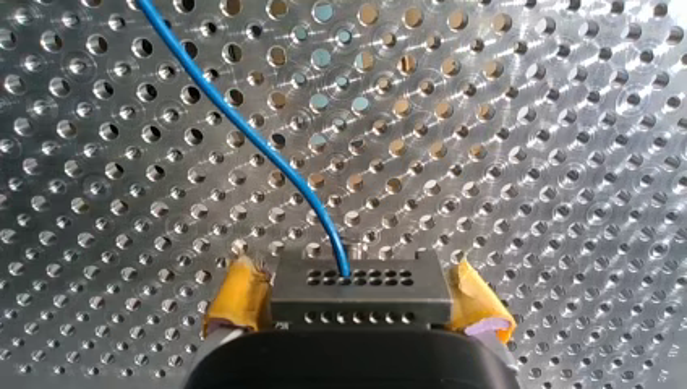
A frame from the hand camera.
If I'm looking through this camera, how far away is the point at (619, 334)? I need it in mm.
296 mm.
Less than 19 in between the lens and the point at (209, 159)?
Yes.
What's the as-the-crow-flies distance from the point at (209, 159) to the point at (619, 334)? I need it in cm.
25.9 cm.
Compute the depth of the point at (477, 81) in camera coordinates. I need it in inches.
9.1 in.
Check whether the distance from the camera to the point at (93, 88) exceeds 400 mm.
No.
